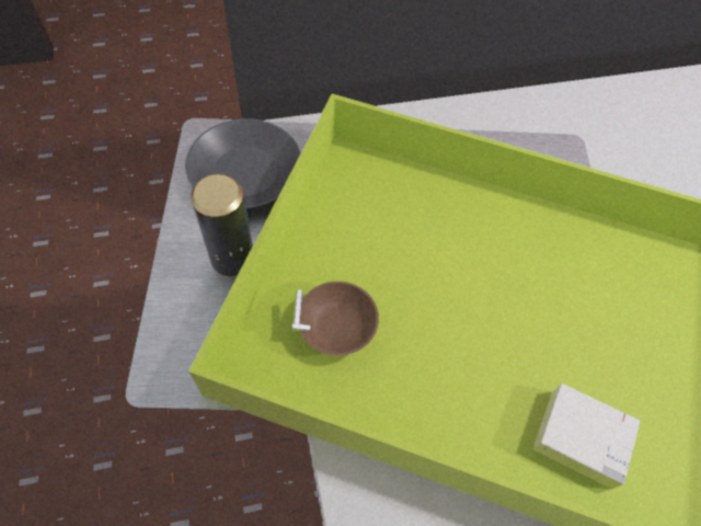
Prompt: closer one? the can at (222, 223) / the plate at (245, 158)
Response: The can

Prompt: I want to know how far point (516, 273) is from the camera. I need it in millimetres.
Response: Approximately 719 millimeters

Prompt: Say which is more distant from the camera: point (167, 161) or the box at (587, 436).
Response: Point (167, 161)

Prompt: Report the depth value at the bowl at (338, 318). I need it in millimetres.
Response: Approximately 673 millimeters

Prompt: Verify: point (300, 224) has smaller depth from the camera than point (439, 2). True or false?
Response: True

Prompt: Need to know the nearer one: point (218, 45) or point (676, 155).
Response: Point (676, 155)

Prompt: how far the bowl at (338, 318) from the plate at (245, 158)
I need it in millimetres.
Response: Approximately 268 millimeters

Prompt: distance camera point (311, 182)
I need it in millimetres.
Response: Approximately 775 millimeters

